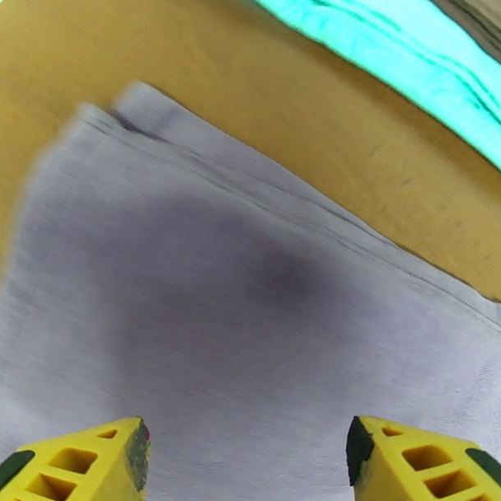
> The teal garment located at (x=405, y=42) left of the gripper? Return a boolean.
false
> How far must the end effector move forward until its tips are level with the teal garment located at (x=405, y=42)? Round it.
approximately 5 in
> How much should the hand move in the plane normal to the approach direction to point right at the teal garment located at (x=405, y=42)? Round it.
right: 3 in; up: 5 in
